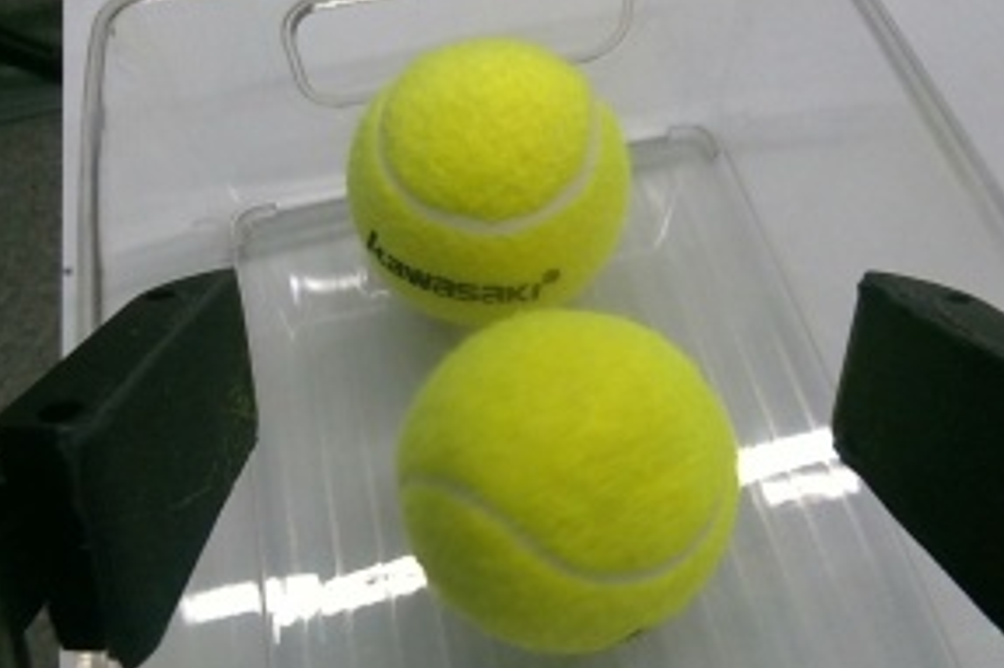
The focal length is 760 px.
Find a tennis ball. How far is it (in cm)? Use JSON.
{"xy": [564, 442], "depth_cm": 12.9}
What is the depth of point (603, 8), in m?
0.227
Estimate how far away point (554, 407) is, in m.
0.131
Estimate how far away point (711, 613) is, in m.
0.169
